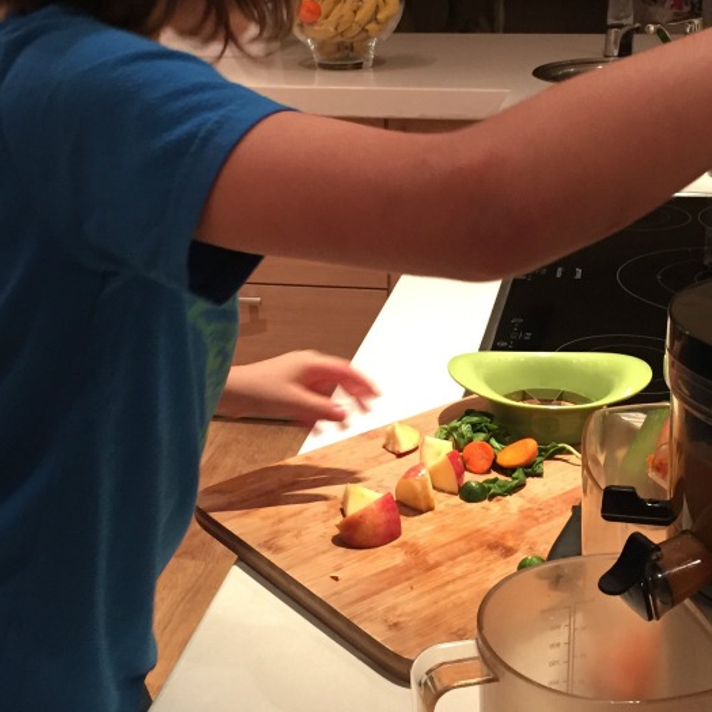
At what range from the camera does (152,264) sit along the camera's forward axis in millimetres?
513

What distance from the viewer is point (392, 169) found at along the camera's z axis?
1.55 ft

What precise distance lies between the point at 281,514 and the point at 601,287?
0.67 m

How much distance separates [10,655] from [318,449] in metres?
0.36

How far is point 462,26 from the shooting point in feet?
22.6

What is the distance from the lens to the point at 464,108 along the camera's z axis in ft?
8.25

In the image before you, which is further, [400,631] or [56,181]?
[400,631]

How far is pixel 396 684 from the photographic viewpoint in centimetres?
72

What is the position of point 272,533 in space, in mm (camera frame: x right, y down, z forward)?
(-62, 132, 864)

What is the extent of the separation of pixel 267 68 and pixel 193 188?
253 centimetres

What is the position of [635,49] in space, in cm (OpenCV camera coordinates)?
(76, -84, 306)

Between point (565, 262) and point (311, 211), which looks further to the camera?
point (565, 262)

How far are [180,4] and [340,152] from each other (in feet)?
0.76

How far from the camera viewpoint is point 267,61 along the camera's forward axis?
117 inches

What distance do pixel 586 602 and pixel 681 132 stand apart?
0.26 meters

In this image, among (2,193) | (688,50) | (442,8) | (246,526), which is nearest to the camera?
(688,50)

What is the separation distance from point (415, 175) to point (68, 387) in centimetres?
28

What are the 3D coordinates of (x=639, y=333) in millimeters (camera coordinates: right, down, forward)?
(314, -25, 1256)

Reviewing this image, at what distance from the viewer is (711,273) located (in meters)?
1.40

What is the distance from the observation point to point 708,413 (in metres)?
0.53

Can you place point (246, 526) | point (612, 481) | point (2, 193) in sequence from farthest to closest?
point (246, 526) → point (612, 481) → point (2, 193)

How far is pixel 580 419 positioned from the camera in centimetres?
99

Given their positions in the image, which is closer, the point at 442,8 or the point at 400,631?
the point at 400,631
